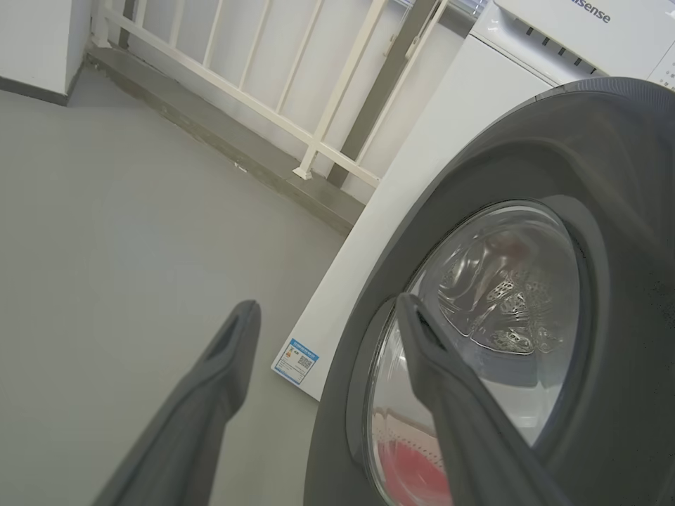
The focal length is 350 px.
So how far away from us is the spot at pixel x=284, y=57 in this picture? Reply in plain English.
It's 44.4 in away.
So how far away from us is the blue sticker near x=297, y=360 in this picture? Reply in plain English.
It's 26.5 in away.
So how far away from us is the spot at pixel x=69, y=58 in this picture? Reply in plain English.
It's 39.6 in away.
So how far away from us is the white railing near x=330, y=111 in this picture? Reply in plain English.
It's 44.0 in away.
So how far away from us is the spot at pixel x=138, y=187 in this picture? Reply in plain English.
It's 36.2 in away.
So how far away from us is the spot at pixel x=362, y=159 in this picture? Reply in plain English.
It's 49.3 in away.
